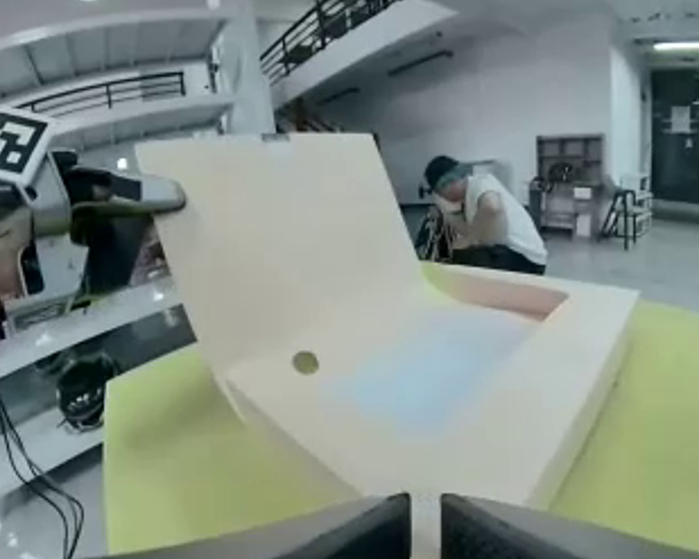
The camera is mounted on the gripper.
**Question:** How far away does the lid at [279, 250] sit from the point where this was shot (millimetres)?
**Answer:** 357 millimetres

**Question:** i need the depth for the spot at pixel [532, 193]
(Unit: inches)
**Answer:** 156.0 inches

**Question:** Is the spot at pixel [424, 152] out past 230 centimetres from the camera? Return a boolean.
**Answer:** True

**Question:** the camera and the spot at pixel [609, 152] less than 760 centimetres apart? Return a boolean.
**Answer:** True

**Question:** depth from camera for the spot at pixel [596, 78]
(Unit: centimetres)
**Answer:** 316.2 centimetres

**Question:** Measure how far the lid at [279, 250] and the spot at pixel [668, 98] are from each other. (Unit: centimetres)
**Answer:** 696.7 centimetres

